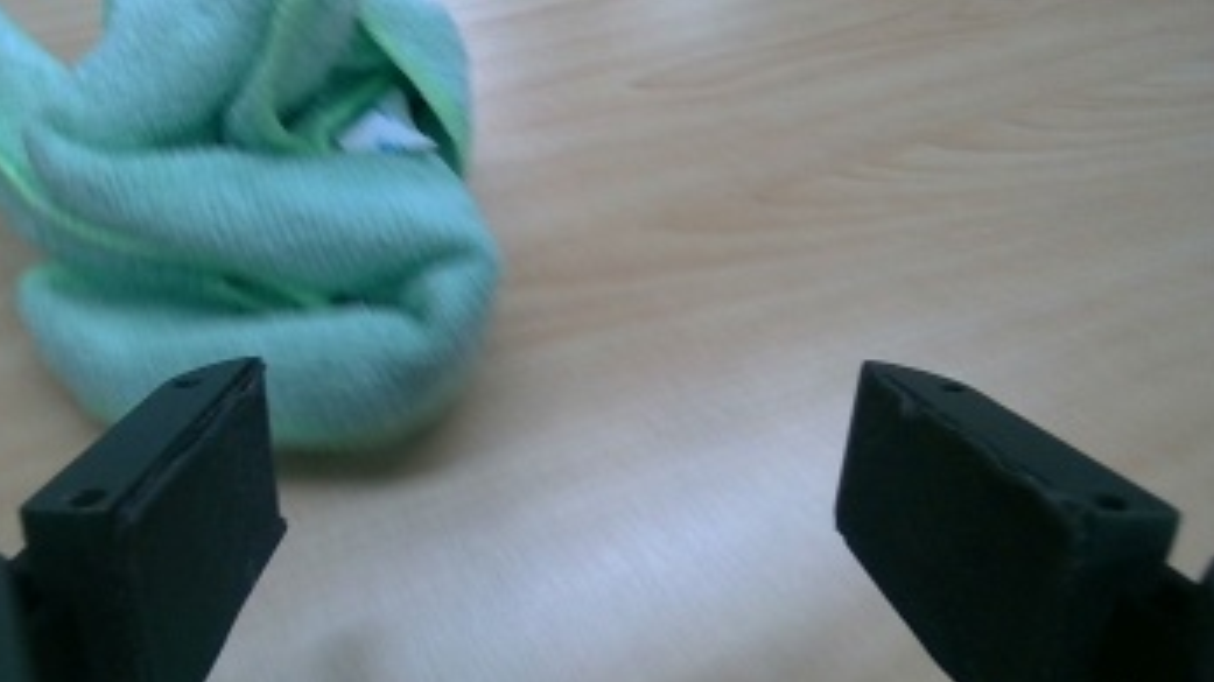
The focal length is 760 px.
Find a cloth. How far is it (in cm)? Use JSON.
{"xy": [243, 222], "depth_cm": 14.1}
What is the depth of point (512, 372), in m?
0.17
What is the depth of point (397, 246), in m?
0.14
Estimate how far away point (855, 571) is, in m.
0.15
